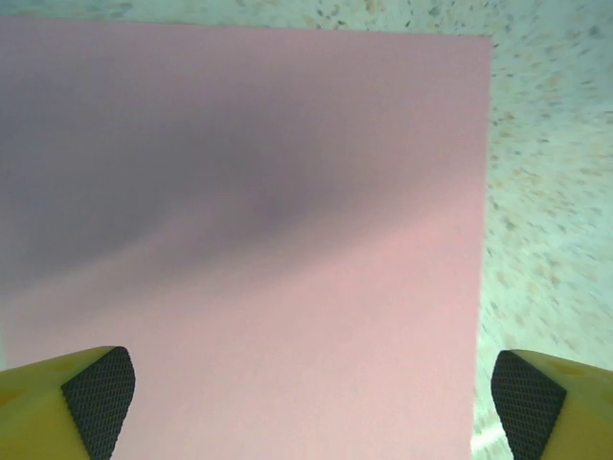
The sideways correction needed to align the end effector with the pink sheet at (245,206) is 0.025 m to the left.
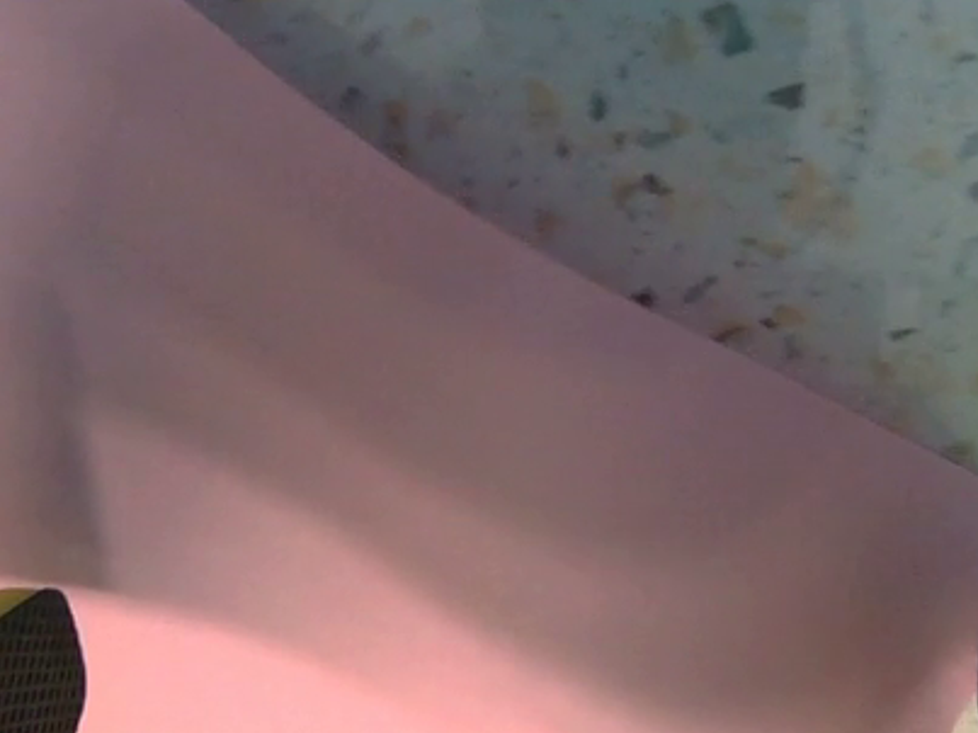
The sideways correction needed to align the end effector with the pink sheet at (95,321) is 0.044 m to the left.
